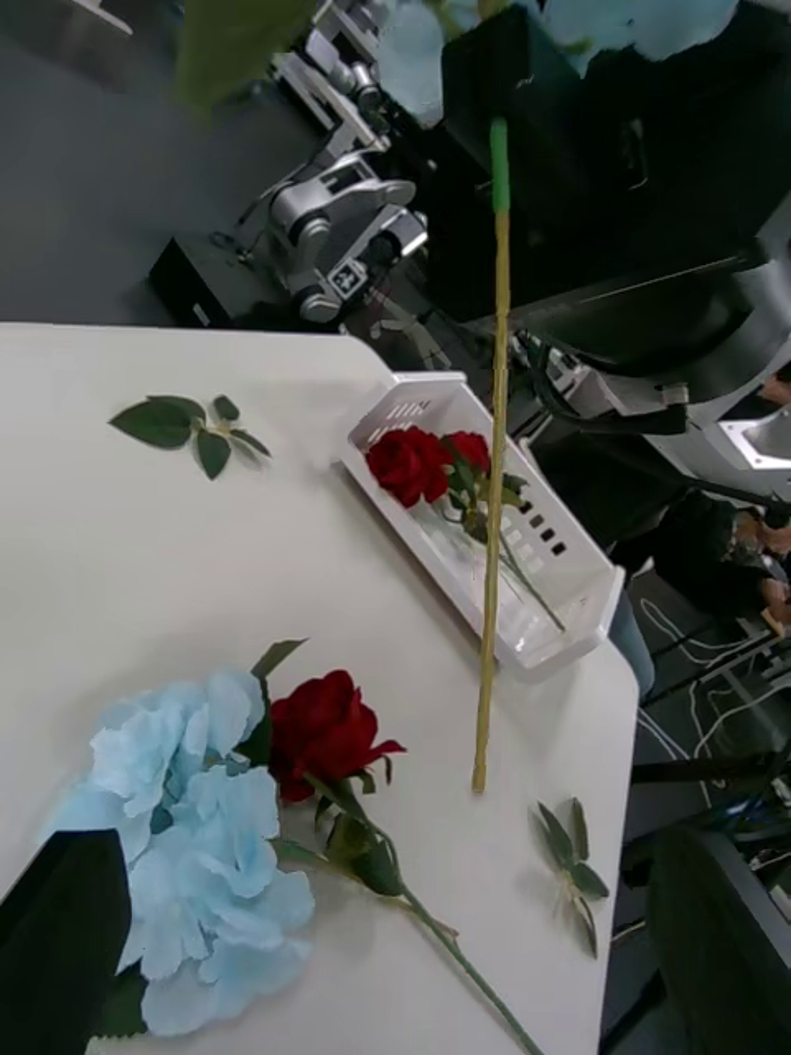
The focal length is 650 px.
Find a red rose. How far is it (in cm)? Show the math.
Pixel: (328, 731)
Endpoints: (300, 685), (345, 777)
Apparent size = √((345 - 300)² + (777 - 685)²) = 102 px
Real size ≈ 6.6 cm
Distance from the camera = focal length · real size / apparent size = 650 · 6.6 / 102 = 42.1 cm
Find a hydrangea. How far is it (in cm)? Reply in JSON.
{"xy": [210, 907], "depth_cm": 27.9}
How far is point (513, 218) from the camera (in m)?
0.200
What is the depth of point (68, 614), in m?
0.396
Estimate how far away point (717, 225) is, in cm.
17.3
